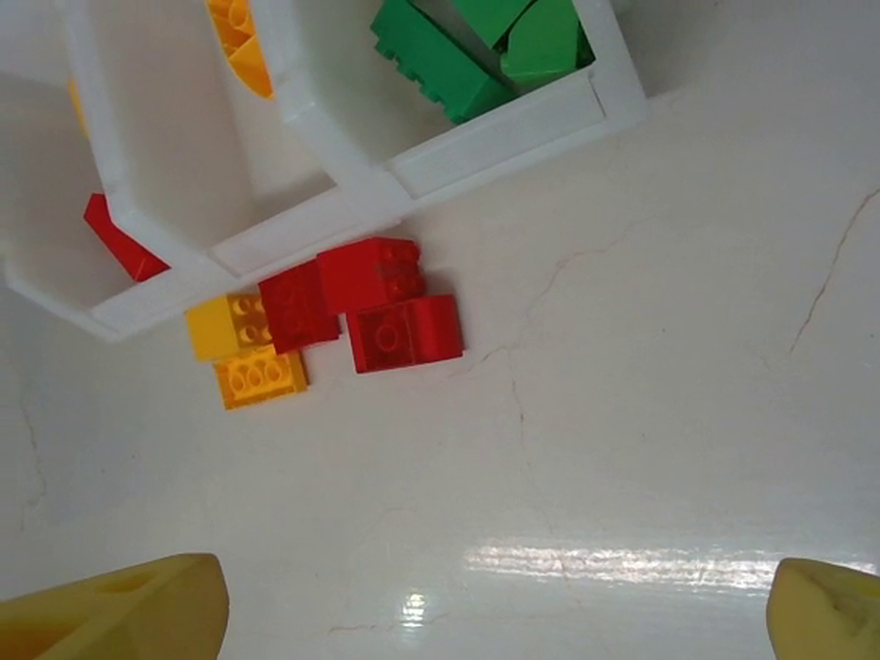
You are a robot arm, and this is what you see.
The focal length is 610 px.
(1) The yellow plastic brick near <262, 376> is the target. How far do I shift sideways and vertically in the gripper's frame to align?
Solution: Left by 138 mm / down by 91 mm
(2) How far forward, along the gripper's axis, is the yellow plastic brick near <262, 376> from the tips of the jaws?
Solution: ~246 mm
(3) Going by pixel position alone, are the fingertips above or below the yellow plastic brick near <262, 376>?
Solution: Below
